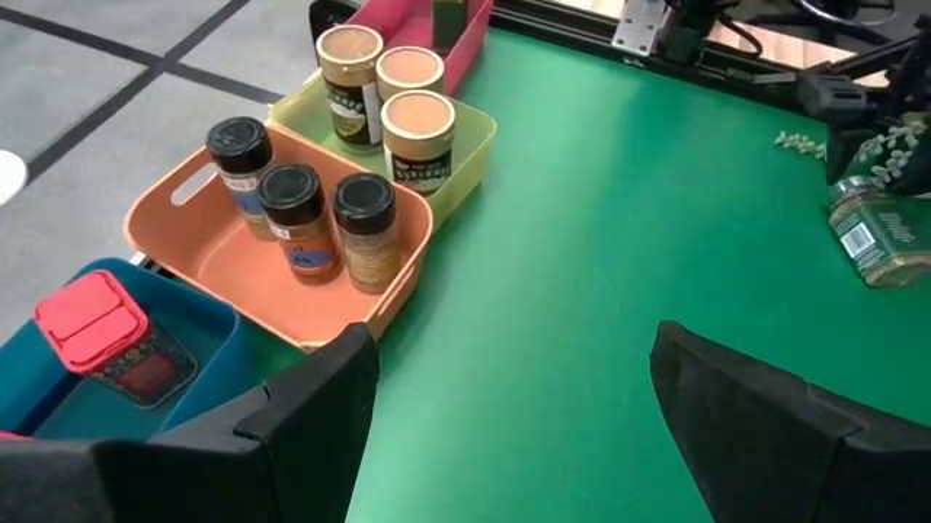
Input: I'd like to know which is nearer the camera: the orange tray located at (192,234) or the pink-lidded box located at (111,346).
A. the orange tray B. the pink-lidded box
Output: B.
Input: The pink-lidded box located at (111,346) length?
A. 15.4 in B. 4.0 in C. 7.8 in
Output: B.
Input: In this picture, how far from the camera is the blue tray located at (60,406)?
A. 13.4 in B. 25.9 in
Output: A.
